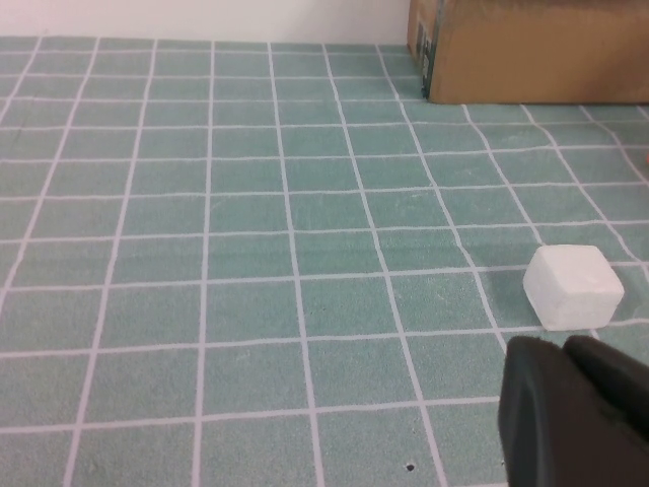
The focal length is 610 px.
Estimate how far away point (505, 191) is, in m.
0.385
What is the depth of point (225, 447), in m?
0.250
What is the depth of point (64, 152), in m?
0.403
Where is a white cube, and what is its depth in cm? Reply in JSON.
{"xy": [573, 288], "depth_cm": 28.7}
